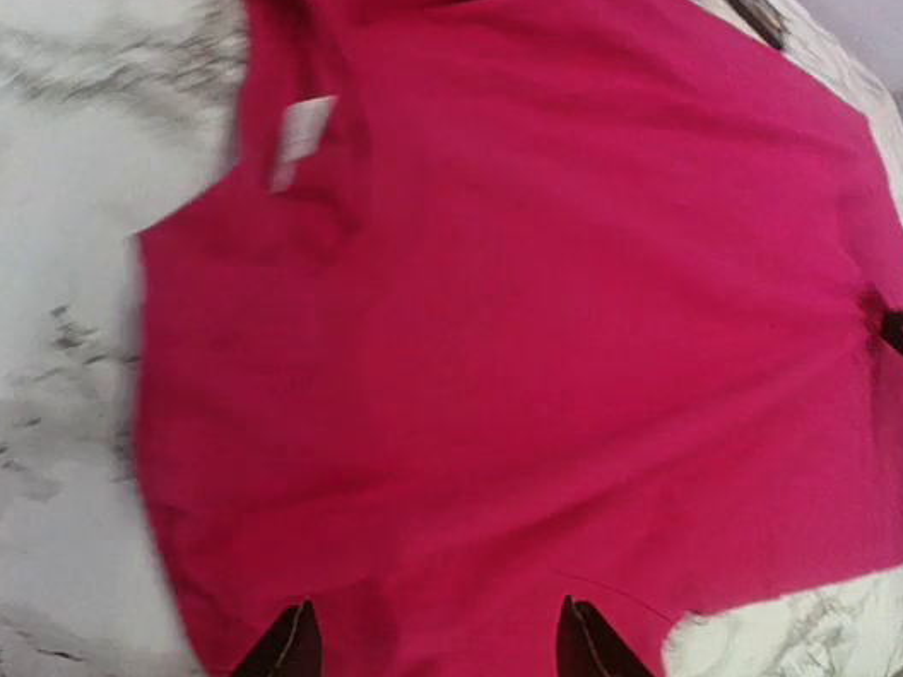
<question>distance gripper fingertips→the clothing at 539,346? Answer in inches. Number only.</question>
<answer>5.5</answer>
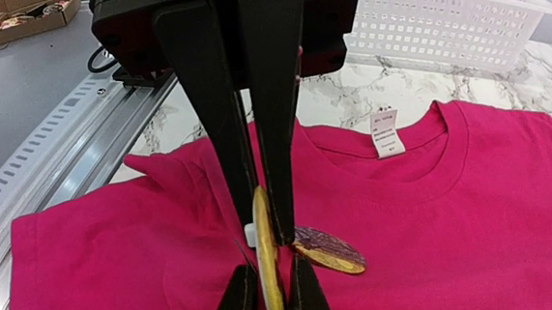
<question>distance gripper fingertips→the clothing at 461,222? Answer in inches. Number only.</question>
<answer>6.9</answer>
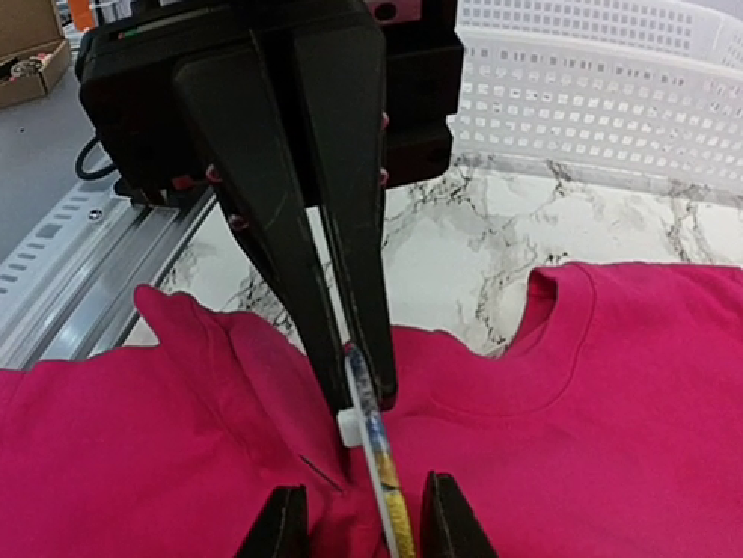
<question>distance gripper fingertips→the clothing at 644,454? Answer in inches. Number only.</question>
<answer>6.2</answer>
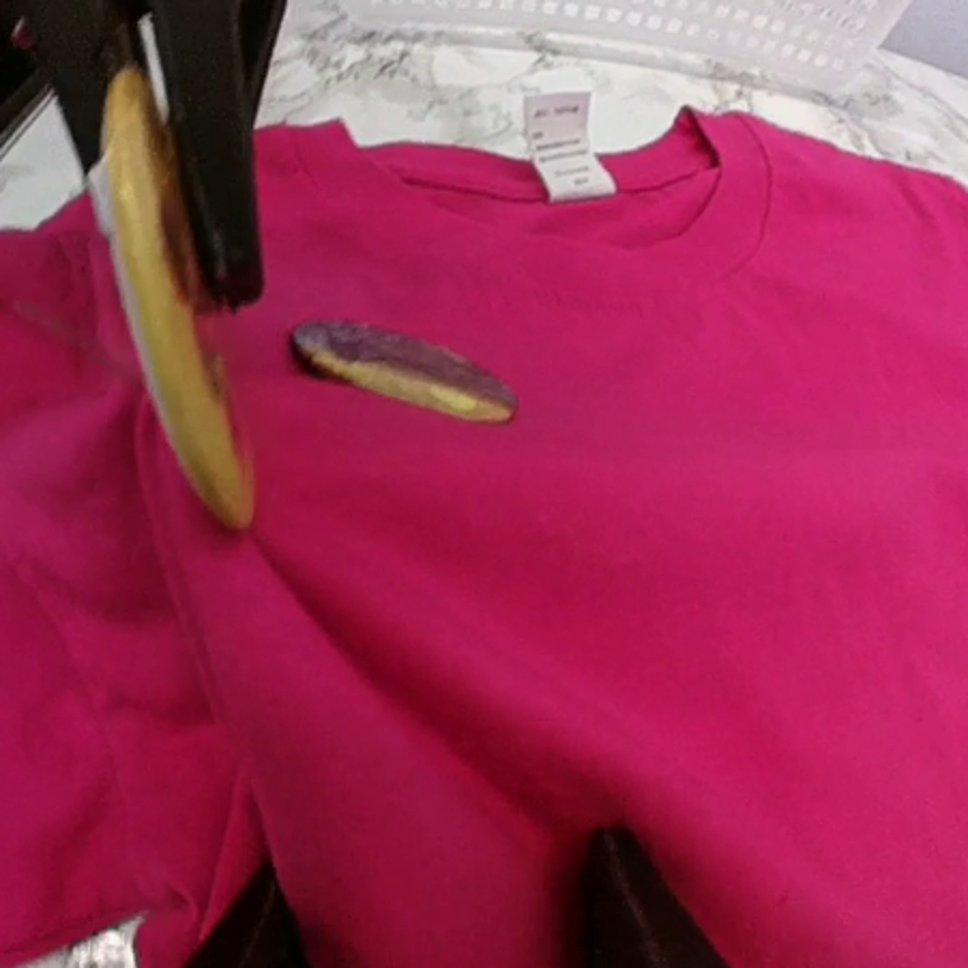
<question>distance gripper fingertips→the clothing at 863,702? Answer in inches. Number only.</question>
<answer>3.8</answer>
